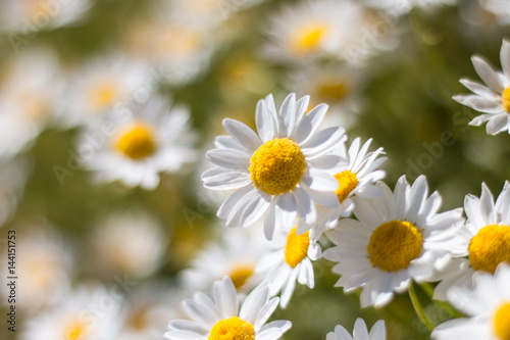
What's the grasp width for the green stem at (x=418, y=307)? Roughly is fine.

2 mm, roughly.

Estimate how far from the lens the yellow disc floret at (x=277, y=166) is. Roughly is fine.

Roughly 224 mm from the viewpoint.

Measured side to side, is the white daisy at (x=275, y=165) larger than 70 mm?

No.

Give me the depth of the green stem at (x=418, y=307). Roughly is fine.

Around 214 mm.

